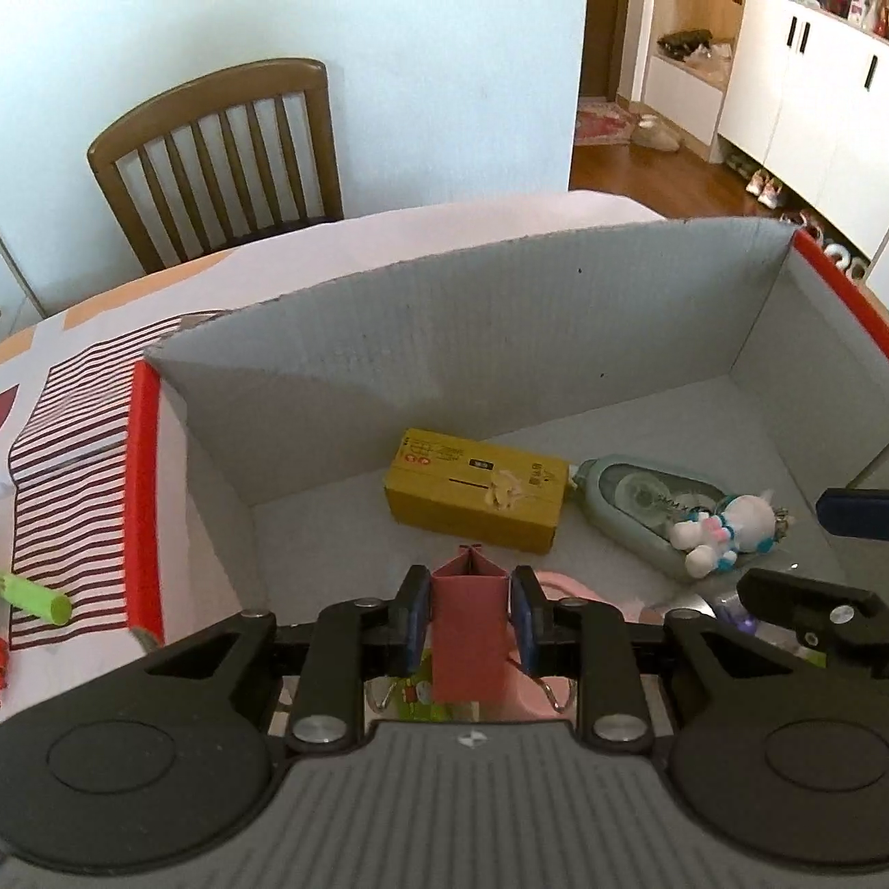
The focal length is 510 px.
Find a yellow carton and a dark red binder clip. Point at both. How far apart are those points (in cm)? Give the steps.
Yellow carton: pixel (476, 489), depth ~ 20.4 cm
Dark red binder clip: pixel (469, 636), depth ~ 13.2 cm
Difference in the image plane ~ 3.5 cm
Depth difference = 20.4 - 13.2 = 7.2 cm
Total distance = sqrt(difference in the image plane**2 + depth difference**2) = sqrt(3.5**2 + 7.2**2) = 8.0 cm
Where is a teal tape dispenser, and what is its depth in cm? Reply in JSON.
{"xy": [640, 492], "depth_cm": 22.2}
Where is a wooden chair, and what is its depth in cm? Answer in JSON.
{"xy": [223, 157], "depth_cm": 78.4}
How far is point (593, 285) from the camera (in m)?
0.19
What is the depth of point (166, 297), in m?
0.33
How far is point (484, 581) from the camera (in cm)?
13.6
